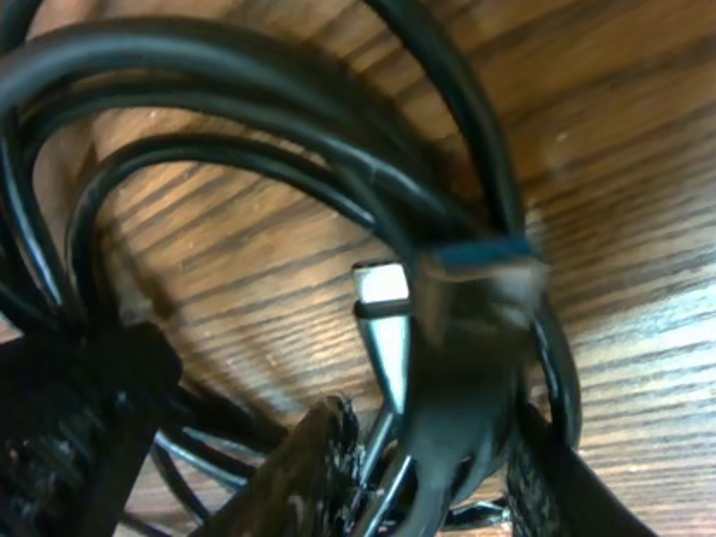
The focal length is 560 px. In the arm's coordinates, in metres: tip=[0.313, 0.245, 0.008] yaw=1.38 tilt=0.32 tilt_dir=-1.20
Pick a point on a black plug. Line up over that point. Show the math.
Black plug: pixel (472, 312)
Where the gripper would land: (439, 429)
Gap right in the image ≈ 0.005 m
Gap up in the image ≈ 0.032 m
Image right, in the arm's axes = (cos(yaw), sin(yaw)) = (cos(1.38), sin(1.38)) = (0.190, 0.982)
Image up, in the arm's axes = (-sin(yaw), cos(yaw)) = (-0.982, 0.190)
Move = gap right × image right + gap up × image up = 0.005 × (0.190, 0.982) + 0.032 × (-0.982, 0.190) = (-0.030, 0.011) m
Goal = tip + move = (0.313, 0.245) + (-0.030, 0.011) = (0.283, 0.256) m
Distance to move = √((-0.030)² + 0.011²) = 0.032 m
Already lined up (within 0.02 m)? 0.032 ≥ 0.02, so no
